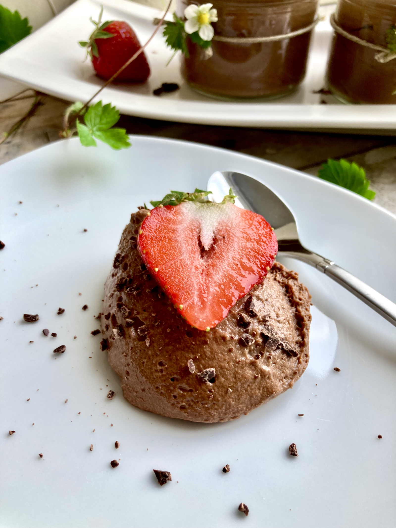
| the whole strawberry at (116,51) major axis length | 3.8 cm |
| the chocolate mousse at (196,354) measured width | 6.4 cm |
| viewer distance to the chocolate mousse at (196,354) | 20.2 cm |
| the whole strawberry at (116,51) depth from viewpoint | 31.1 cm |
